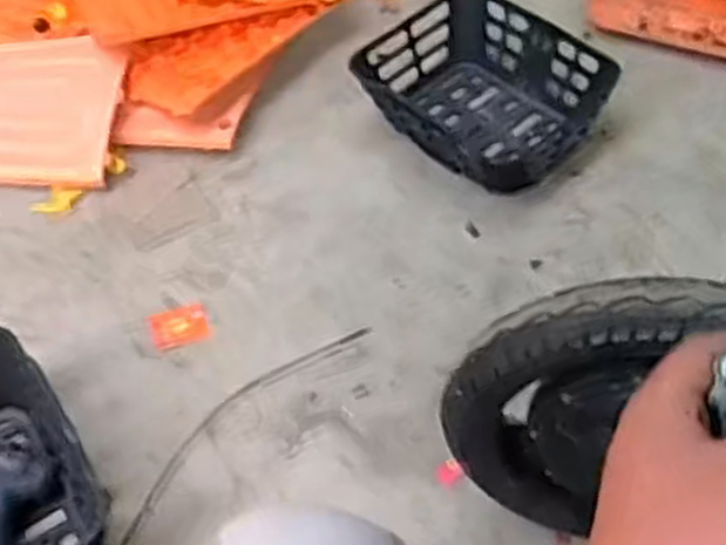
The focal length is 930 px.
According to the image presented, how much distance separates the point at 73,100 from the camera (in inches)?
53.89

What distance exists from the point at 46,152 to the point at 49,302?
23.8cm

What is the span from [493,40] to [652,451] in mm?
1067

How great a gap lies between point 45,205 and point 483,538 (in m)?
0.736

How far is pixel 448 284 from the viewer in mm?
1169

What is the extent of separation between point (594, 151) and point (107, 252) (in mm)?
648

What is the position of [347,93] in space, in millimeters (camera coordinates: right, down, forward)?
(-17, -249, 1329)

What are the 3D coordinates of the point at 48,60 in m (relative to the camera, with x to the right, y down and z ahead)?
(-0.441, -0.301, 1.419)

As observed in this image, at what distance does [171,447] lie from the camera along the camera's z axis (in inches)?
42.87

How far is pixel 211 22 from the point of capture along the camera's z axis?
1.386m

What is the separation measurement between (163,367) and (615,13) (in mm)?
796

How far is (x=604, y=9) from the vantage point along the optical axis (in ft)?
4.389

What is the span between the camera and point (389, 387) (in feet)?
3.530

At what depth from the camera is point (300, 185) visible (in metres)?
1.291

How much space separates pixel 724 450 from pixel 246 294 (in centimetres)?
89.8

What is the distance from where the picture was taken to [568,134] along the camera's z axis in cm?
121.8

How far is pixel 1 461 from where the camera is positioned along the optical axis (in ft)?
3.387

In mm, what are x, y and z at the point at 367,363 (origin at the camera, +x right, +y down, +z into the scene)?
(8, 108, 1103)
